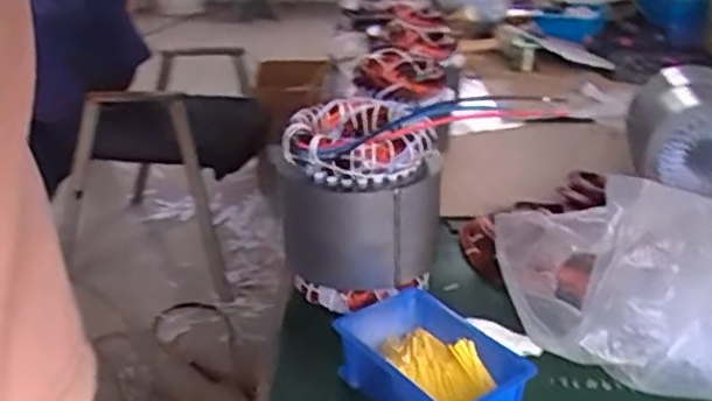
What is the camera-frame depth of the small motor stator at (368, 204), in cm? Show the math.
Edge pixels: (355, 97), (355, 310)
Real size across the view ≈ 21.0 cm
Size in the image = 310 − 97 = 213 px
Focal length ≈ 720 px
Distance = focal length × real size ÷ size in the image = 720 × 21.0 ÷ 213 = 71.0 cm
